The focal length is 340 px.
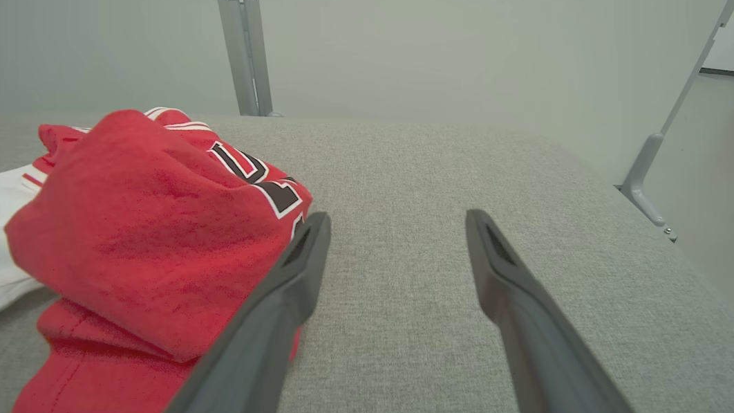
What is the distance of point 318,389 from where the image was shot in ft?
0.58

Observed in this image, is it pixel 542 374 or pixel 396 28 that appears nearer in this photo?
pixel 542 374

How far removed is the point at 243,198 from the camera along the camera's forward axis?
0.17 m

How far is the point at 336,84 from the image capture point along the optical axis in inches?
29.05

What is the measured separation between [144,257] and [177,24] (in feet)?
2.23

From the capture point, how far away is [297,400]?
0.17 meters

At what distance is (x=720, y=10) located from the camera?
0.63 metres

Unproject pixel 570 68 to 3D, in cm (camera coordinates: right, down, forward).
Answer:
(45.0, -30.4, 71.3)

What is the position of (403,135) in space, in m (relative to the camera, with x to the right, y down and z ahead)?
(0.047, -0.089, 0.423)

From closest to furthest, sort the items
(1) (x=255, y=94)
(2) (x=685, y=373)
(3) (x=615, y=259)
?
(2) (x=685, y=373)
(3) (x=615, y=259)
(1) (x=255, y=94)

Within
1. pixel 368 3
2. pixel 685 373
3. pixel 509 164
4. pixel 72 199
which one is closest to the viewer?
pixel 72 199

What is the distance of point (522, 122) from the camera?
0.79 metres

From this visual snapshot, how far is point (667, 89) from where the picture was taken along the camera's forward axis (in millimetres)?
738

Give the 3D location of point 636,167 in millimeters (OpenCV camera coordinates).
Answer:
(715, -102, 853)

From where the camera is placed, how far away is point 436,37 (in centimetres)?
67.9

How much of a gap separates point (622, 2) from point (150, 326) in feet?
2.97

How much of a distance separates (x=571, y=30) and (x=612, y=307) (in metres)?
0.67

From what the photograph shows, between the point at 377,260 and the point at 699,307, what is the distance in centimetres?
23.4

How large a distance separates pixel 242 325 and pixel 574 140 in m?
0.94

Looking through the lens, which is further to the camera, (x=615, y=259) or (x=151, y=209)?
(x=615, y=259)

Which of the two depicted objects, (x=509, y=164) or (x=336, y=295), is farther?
(x=509, y=164)

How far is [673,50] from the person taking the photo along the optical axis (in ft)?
2.25

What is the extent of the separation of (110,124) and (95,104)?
2.481 ft
